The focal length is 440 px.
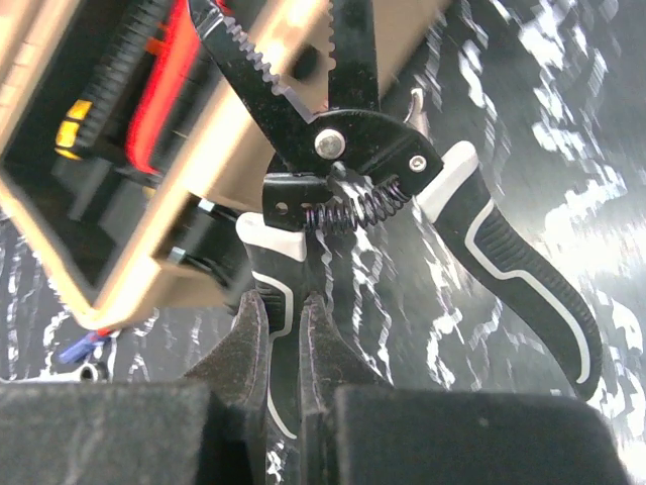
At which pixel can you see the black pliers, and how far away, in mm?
(338, 141), 117 mm

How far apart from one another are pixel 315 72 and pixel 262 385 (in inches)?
9.94

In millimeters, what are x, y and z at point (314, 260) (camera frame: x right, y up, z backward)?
(-9, -16, -408)

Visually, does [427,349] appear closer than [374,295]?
Yes

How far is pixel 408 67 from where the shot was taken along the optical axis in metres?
0.397

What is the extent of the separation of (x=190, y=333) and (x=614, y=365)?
1.218 feet

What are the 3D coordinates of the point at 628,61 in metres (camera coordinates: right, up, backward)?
(0.216, 0.129, -0.325)

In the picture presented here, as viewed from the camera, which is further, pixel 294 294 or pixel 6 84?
pixel 6 84

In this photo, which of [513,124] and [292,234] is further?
[513,124]

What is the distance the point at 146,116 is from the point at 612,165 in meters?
0.330

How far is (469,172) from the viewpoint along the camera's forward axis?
0.121m

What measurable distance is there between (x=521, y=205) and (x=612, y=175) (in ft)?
0.197

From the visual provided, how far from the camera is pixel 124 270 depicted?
0.270 m

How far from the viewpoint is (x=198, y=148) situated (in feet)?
0.844

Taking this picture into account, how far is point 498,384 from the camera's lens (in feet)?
1.078

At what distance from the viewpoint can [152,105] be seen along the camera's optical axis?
0.981ft

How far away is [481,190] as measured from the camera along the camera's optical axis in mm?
125

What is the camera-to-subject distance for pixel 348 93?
0.387 ft
